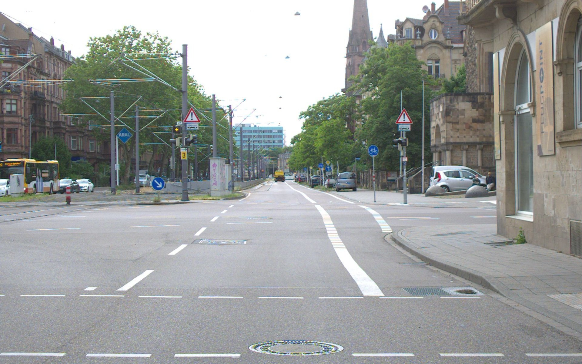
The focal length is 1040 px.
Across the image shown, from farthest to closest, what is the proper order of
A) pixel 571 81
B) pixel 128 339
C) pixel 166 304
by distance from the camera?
1. pixel 571 81
2. pixel 166 304
3. pixel 128 339

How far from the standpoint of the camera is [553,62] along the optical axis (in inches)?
699

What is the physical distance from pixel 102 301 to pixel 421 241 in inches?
456

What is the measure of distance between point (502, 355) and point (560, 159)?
9.64m

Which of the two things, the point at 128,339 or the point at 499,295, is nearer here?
the point at 128,339

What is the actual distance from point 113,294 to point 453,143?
202 ft

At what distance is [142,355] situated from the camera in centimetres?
833

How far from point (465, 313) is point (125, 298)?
3948 millimetres

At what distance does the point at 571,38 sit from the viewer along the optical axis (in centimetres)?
1656

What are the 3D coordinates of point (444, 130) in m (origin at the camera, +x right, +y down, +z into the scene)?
(11.49, -3.48, 76.84)

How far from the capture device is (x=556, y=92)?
688 inches

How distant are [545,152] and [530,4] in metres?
2.86

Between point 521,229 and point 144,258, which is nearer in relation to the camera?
point 144,258

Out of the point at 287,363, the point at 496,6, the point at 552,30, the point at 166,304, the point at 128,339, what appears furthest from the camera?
the point at 496,6

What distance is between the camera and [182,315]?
1073 centimetres

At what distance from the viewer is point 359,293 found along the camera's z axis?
42.2 feet

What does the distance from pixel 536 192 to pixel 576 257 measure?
4.67 metres

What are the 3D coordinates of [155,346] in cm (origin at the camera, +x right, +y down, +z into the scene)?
(-113, 141, 874)

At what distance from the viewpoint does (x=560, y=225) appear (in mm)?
17561

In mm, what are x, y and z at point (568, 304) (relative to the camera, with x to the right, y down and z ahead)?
(3130, 1400, 11649)

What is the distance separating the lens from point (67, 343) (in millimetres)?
8835

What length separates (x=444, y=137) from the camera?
253 ft

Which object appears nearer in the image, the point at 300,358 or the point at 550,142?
the point at 300,358
